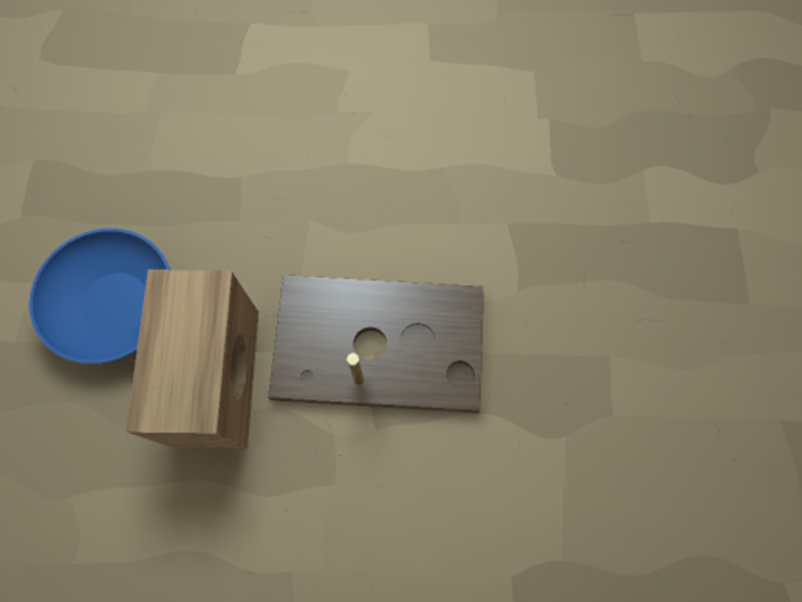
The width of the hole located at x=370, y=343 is 2.6 cm.
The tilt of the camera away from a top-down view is 18 deg.
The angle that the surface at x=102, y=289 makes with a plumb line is 90 deg.
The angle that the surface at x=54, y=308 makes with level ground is 43 deg.
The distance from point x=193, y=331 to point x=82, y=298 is 15.6 cm.
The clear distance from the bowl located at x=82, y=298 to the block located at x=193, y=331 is 0.4 cm.
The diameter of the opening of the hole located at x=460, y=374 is 2.1 cm.
